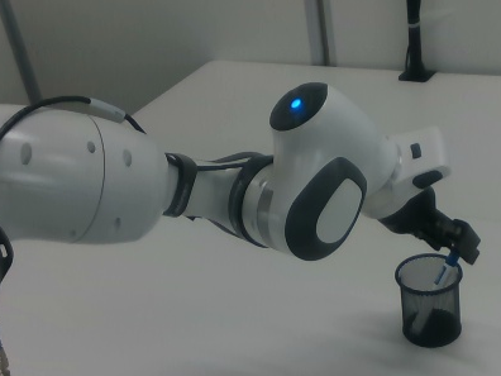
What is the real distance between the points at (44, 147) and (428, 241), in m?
0.58
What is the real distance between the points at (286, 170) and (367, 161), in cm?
9.3
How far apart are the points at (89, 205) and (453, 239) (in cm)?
46.1
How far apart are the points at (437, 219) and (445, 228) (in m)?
0.01
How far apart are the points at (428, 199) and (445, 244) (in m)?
0.08
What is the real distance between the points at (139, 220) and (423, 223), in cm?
38.9
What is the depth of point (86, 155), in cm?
60.3
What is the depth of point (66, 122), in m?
0.61
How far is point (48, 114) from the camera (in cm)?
60.6
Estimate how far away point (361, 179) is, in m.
0.81
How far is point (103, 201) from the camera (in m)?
0.61
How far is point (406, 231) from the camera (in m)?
0.92
